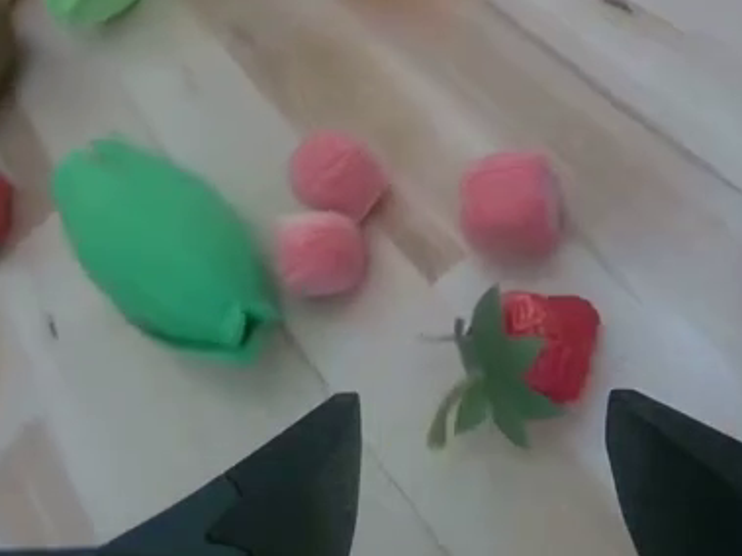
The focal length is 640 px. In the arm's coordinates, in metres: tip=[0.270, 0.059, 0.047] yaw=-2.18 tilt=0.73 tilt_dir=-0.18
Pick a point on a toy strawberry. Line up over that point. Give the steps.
Toy strawberry: at (531, 349)
Spot straight below the gripper: (551, 443)
Offset right in the picture ≈ 0.001 m
Offset up in the picture ≈ 0.019 m
Picture right, in the arm's axes = (cos(yaw), sin(yaw)) = (cos(-2.18), sin(-2.18)) = (-0.572, -0.820)
Picture up, in the arm's axes = (-sin(yaw), cos(yaw)) = (0.820, -0.572)
Move = offset right · picture right + offset up · picture up = 0.001 · (-0.572, -0.820) + 0.019 · (0.820, -0.572) = (0.015, -0.012) m
New position = tip + move = (0.270, 0.059) + (0.015, -0.012) = (0.285, 0.047) m
Length of the move = √(0.015² + (-0.012)²) = 0.019 m
Already lined up (within 0.02 m)? 0.019 < 0.02, so yes
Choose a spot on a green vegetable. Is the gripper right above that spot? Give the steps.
Green vegetable: at (159, 243)
Spot straight below the gripper: (551, 443)
Offset right in the picture ≈ -0.104 m
Offset up in the picture ≈ 0.055 m
Picture right, in the arm's axes = (cos(yaw), sin(yaw)) = (cos(-2.18), sin(-2.18)) = (-0.572, -0.820)
Picture up, in the arm's axes = (-sin(yaw), cos(yaw)) = (0.820, -0.572)
Move = offset right · picture right + offset up · picture up = -0.104 · (-0.572, -0.820) + 0.055 · (0.820, -0.572) = (0.105, 0.054) m
New position = tip + move = (0.270, 0.059) + (0.105, 0.054) = (0.375, 0.113) m
Length of the move = √(0.105² + 0.054²) = 0.118 m
Lined up (within 0.02 m)? 0.118 ≥ 0.02, so no
